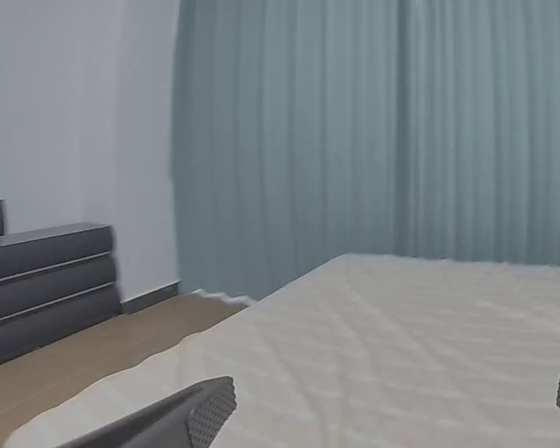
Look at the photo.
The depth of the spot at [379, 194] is 1.76 metres.
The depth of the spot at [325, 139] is 1.88 metres.
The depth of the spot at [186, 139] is 2.36 metres.
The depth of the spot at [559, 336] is 0.62 metres.
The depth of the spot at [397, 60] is 1.61 metres.
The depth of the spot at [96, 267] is 2.06 metres.
